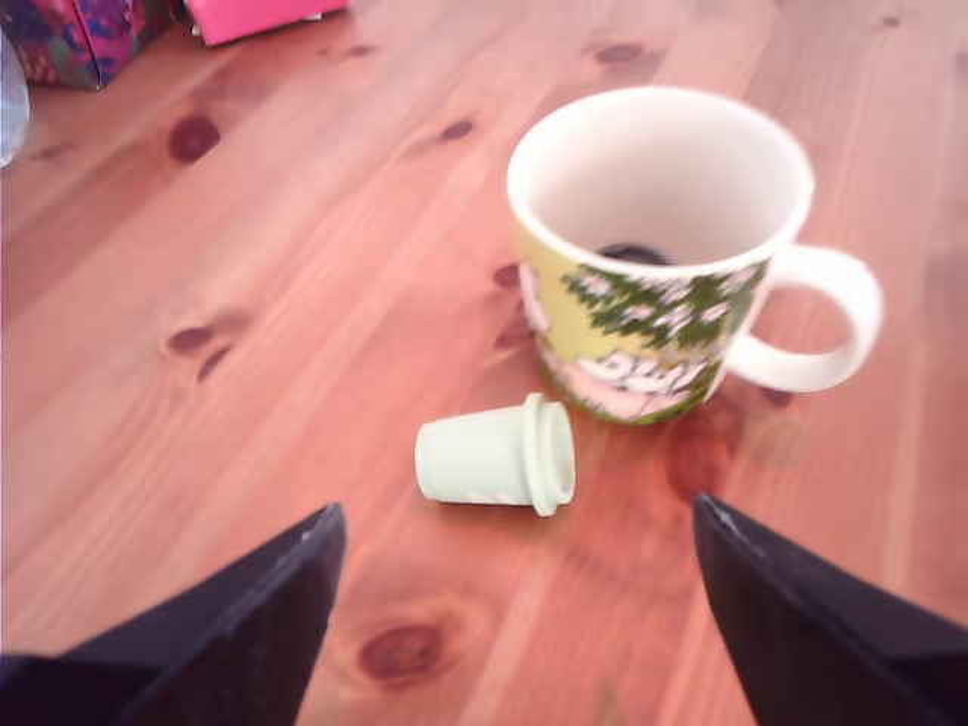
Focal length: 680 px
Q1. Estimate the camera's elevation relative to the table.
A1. The camera is at 0.199 m.

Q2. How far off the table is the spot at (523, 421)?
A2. It's 0.034 m up.

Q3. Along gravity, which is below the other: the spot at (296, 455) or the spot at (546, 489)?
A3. The spot at (296, 455) is lower.

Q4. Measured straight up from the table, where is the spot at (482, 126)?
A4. It's 0.000 m up.

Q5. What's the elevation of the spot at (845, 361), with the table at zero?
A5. It's 0.043 m up.

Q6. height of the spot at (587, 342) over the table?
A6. Its height is 0.044 m.

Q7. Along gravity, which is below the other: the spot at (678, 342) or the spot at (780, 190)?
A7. It's the spot at (678, 342).

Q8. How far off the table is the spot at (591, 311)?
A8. Its height is 0.058 m.

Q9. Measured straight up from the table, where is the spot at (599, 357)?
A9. It's 0.038 m up.

